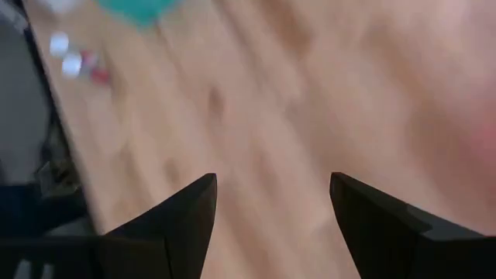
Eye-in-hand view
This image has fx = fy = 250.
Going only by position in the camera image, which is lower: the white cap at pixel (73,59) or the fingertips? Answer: The fingertips.
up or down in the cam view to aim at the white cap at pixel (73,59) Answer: Up.
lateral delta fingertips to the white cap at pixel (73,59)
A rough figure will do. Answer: Left by 26 centimeters.
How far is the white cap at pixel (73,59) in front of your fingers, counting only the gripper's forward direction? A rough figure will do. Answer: 26 centimeters.
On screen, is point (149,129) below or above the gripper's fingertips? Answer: Above.
